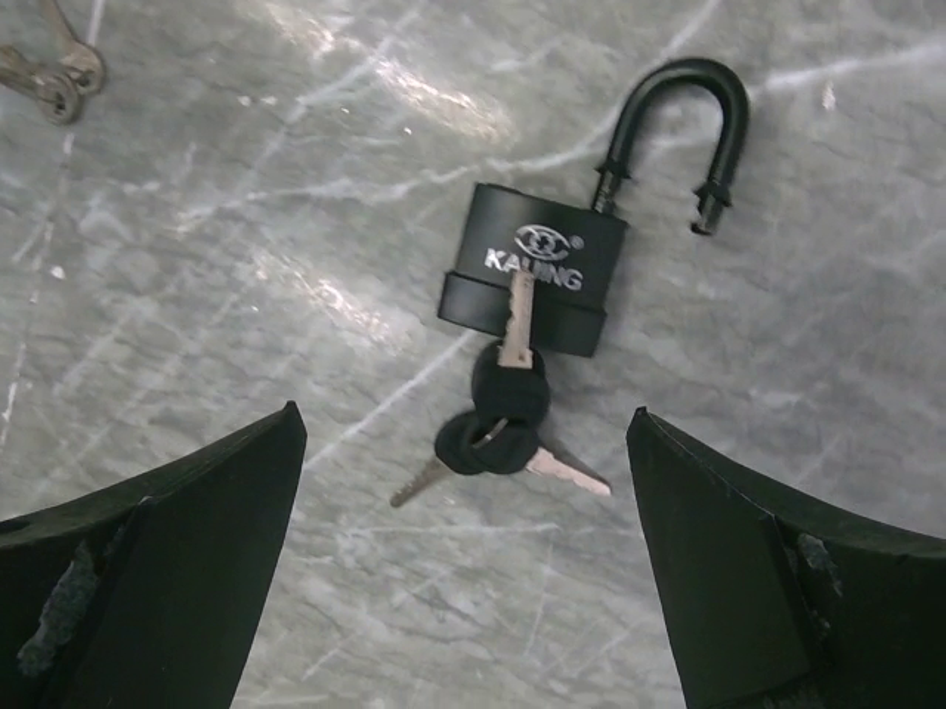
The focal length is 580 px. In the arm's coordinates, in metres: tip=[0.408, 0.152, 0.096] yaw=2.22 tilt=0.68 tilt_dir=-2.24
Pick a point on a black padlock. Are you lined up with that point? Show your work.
Black padlock: at (532, 269)
Spot straight below the gripper: (500, 372)
Error right in the picture ≈ 0.010 m
Error up in the picture ≈ 0.035 m
Picture right, in the arm's axes = (cos(yaw), sin(yaw)) = (cos(2.22), sin(2.22)) = (-0.605, 0.797)
Picture up, in the arm's axes = (-sin(yaw), cos(yaw)) = (-0.797, -0.605)
Move = error right × picture right + error up × picture up = 0.010 × (-0.605, 0.797) + 0.035 × (-0.797, -0.605) = (-0.034, -0.013) m
New position = tip + move = (0.408, 0.152) + (-0.034, -0.013) = (0.374, 0.139) m
Distance to move = √((-0.034)² + (-0.013)²) = 0.036 m
Lined up (within 0.02 m)? 0.036 ≥ 0.02, so no
